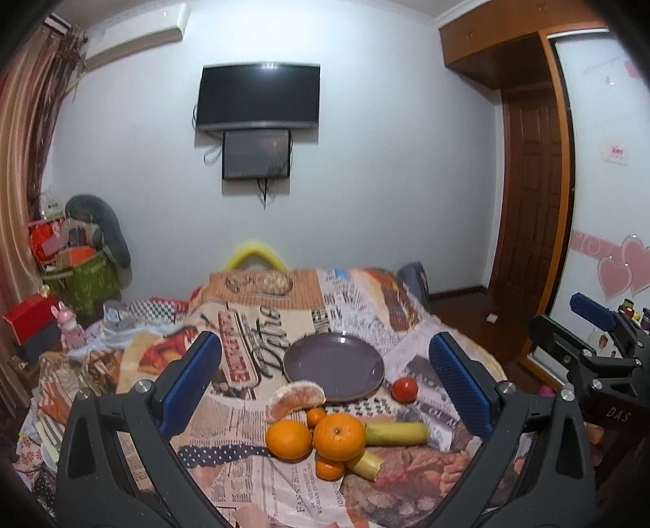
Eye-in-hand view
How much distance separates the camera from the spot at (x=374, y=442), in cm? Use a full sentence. Along the camera's viewing axis, the spot at (x=374, y=442) is 28.8 cm out.
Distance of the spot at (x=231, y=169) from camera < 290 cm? Yes
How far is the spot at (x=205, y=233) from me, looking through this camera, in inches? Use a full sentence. The distance from the camera to the spot at (x=205, y=233) is 55.3 in.
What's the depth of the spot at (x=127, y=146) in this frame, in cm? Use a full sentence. The spot at (x=127, y=146) has a depth from the camera of 108.5 cm.
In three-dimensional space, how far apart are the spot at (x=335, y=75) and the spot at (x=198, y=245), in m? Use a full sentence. As the crow flies, the spot at (x=335, y=75) to the spot at (x=198, y=245) is 1.409 m.
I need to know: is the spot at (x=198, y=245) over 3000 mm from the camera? No
